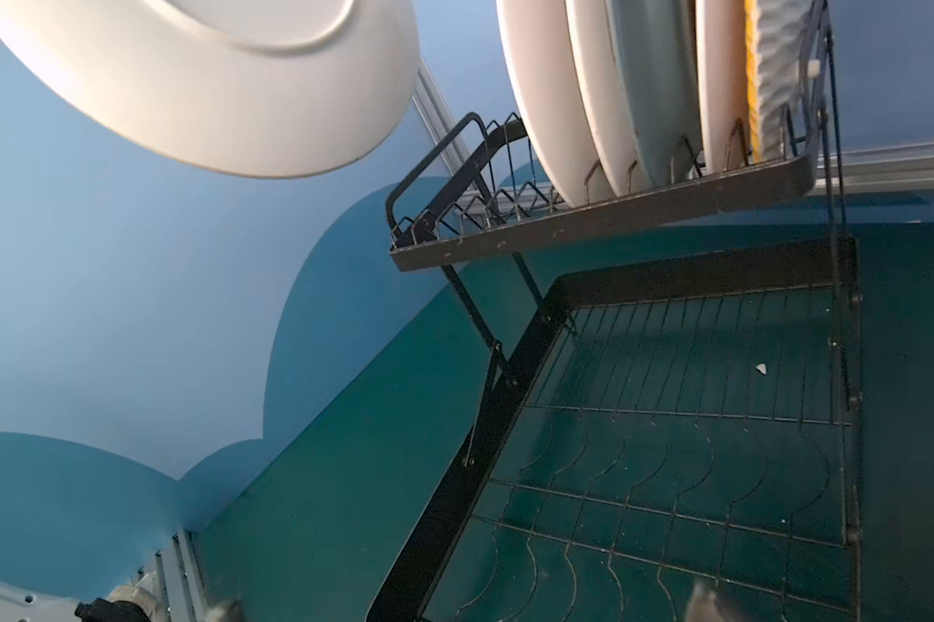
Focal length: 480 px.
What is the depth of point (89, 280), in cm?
63.8
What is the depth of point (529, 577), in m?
0.399
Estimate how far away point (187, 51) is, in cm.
19.6
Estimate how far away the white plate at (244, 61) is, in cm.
20.7
